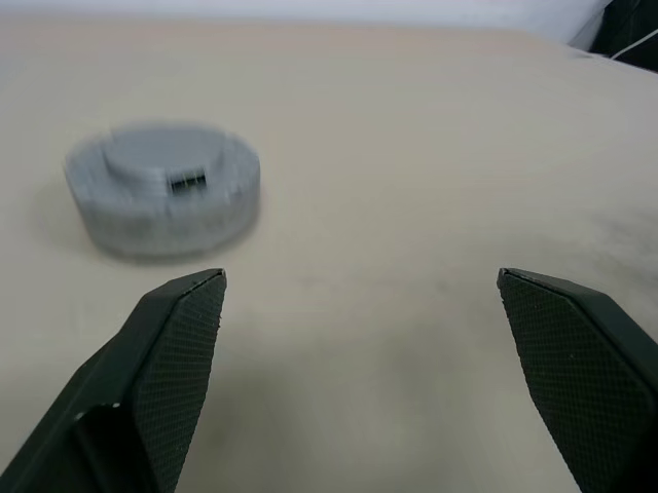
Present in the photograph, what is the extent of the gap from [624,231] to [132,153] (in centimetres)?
26.7

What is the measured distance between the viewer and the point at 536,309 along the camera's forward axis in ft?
0.282

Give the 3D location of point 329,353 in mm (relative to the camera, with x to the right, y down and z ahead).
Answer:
(0, 36, 139)

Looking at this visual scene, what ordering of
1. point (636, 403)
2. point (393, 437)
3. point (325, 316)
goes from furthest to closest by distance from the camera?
1. point (325, 316)
2. point (393, 437)
3. point (636, 403)

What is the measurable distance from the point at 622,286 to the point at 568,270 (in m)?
0.027

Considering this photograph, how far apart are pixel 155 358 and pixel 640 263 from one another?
243mm

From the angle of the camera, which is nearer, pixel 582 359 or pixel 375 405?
pixel 582 359

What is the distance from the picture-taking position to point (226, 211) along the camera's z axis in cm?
17.1

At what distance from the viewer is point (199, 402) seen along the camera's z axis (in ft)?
0.267

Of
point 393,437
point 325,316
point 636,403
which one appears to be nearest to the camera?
point 636,403

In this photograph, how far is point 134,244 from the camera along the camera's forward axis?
0.167m

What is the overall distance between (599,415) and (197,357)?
73mm

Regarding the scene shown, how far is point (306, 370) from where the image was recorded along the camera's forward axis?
0.132 metres

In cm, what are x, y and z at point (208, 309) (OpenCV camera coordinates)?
(-2.7, 1.4, 9.0)

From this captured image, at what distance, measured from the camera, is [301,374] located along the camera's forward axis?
0.129 meters

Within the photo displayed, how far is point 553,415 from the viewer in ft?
0.257

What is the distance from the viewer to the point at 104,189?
16.1cm

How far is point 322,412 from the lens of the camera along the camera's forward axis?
0.390 ft

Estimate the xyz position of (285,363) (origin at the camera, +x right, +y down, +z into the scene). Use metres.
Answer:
(-0.014, 0.037, 0.132)

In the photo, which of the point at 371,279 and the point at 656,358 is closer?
the point at 656,358

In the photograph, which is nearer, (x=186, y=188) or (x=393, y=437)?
(x=393, y=437)

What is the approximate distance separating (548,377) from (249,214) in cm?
14.4

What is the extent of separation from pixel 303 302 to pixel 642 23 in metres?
1.030
